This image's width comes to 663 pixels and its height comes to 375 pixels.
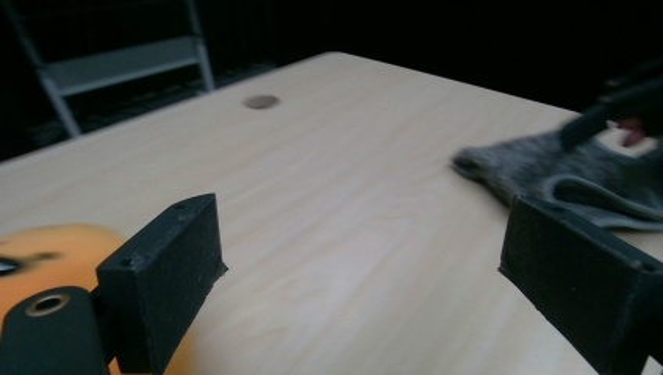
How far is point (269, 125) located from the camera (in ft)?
1.386

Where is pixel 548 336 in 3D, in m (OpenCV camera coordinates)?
(0.129, 0.089, 0.201)

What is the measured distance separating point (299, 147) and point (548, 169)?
24.0 cm

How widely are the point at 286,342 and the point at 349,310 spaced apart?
44 millimetres

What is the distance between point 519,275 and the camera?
0.091 m

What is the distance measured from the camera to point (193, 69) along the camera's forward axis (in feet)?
7.080

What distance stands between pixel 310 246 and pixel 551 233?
0.652 feet

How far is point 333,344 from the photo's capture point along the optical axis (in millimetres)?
201

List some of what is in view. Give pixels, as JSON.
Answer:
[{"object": "plush", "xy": [55, 250]}]

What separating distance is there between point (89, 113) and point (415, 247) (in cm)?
233.3

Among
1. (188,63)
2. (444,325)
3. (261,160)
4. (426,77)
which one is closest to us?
(444,325)

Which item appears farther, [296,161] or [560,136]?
[296,161]

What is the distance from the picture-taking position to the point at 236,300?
226 millimetres

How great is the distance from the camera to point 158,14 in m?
1.834

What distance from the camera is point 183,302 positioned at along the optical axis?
0.076 meters

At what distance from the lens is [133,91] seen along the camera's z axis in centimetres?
209.9

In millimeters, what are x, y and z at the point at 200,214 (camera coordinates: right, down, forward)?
(-32, 7, 84)

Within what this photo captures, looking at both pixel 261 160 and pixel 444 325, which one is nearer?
pixel 444 325
